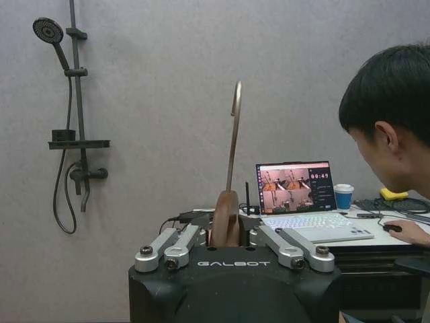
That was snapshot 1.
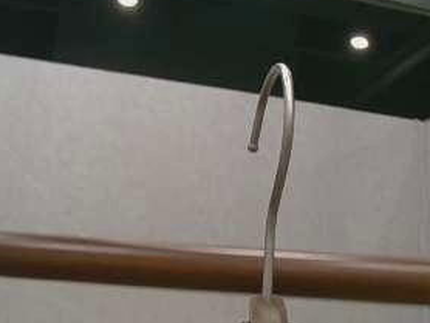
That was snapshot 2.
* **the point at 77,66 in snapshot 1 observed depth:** 1.3 m
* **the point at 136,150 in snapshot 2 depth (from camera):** 2.2 m
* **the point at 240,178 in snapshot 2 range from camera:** 2.3 m
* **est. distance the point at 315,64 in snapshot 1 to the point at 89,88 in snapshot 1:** 1.2 m
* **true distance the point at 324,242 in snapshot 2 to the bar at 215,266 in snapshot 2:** 2.0 m
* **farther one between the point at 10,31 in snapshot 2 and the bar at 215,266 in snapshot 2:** The point at 10,31 in snapshot 2
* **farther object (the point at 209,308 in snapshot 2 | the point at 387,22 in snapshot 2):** The point at 387,22 in snapshot 2
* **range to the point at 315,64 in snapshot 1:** 1.4 m
